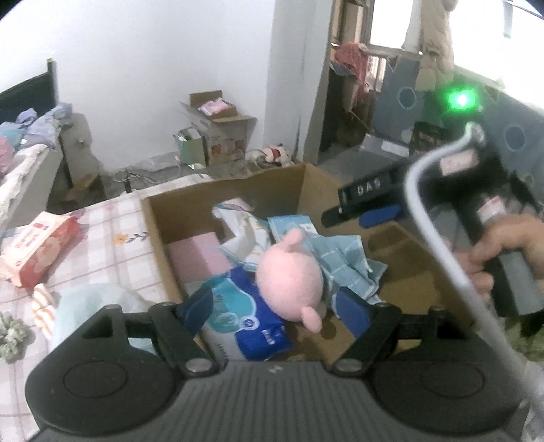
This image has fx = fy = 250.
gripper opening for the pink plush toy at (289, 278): 6.8 centimeters
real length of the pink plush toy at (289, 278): 10.5 centimeters
